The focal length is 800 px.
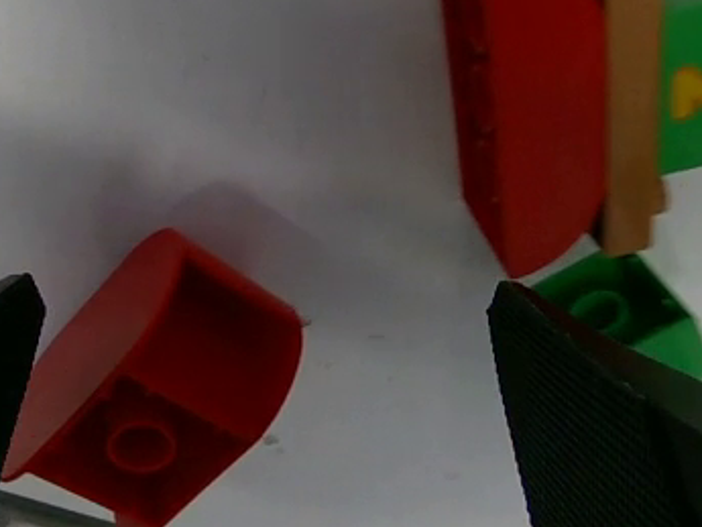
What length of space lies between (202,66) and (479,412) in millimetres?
119

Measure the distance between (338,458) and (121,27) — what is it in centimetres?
12.8

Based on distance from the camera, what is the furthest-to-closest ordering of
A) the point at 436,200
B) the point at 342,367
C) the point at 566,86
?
1. the point at 342,367
2. the point at 436,200
3. the point at 566,86

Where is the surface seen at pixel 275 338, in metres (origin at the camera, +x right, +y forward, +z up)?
(-0.015, 0.158, -0.015)

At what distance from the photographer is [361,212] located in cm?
17.7

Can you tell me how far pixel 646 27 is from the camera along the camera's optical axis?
0.427ft

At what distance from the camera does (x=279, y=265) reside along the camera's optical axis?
0.597 feet

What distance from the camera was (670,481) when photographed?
8.3 cm

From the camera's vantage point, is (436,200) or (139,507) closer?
(139,507)

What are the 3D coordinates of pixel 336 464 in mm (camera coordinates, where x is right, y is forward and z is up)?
(-4, 221, -54)

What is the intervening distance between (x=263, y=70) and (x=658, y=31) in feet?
0.236

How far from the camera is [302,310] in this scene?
19.0cm

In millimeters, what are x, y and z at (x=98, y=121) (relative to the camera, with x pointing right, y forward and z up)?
(-51, 155, 29)

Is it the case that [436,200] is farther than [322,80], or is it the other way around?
[436,200]

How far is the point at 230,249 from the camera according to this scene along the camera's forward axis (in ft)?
0.582

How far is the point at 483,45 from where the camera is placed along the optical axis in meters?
0.135

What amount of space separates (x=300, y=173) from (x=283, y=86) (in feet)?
0.067

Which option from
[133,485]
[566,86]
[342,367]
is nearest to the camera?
[566,86]

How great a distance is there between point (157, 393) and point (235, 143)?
54 millimetres

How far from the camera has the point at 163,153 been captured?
0.162 metres

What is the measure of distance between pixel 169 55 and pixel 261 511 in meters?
0.133

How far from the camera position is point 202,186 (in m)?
0.167
